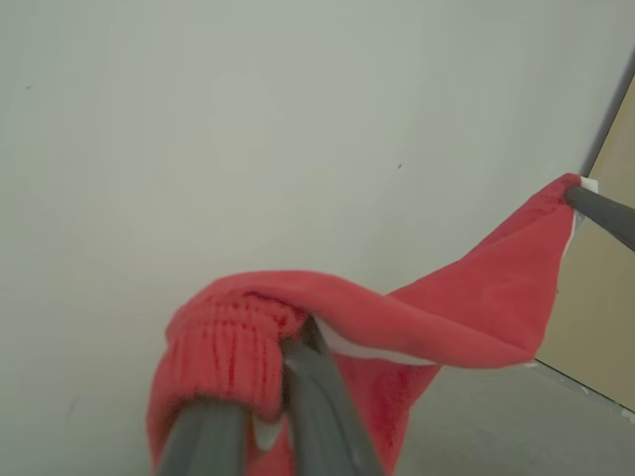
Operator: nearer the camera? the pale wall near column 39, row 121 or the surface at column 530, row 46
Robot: pale wall near column 39, row 121
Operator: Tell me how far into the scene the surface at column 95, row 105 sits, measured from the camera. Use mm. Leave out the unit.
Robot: 240
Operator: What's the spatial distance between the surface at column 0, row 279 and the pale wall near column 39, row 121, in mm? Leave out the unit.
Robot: 98
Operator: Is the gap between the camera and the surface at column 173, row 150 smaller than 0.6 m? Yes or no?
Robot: yes
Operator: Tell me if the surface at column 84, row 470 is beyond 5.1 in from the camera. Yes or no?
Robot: yes
